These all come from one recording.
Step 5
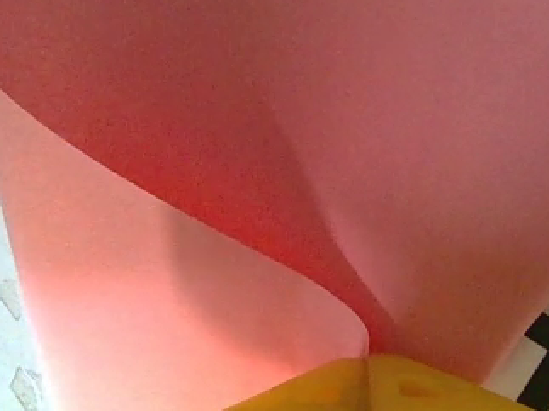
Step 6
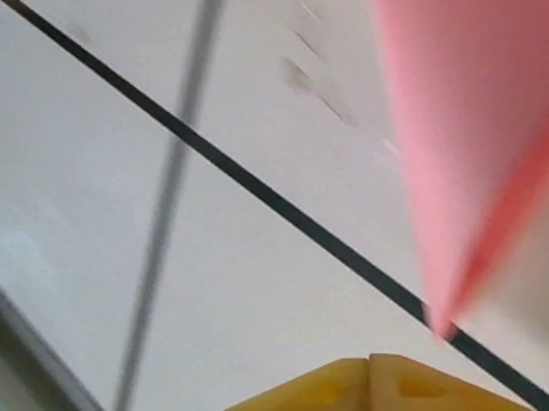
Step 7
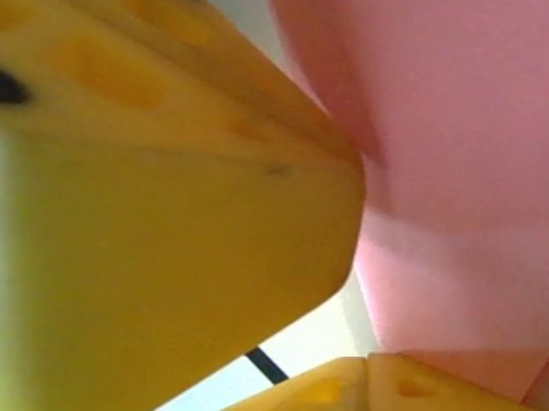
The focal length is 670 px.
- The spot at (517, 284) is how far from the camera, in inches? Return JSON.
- {"value_in": 3.0}
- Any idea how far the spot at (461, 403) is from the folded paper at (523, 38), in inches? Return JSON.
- {"value_in": 1.6}
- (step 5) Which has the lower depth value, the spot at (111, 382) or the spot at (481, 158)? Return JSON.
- {"value": "spot at (481, 158)"}
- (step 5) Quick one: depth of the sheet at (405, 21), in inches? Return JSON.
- {"value_in": 3.3}
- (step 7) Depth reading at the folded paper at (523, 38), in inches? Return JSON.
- {"value_in": 2.6}
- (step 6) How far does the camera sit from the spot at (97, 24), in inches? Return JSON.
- {"value_in": 6.7}
